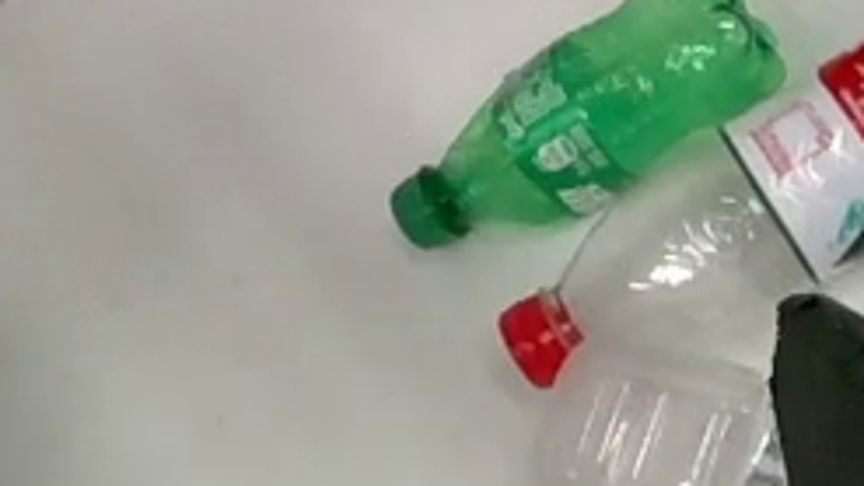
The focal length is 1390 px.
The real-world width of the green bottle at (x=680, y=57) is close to 2.3 inches.
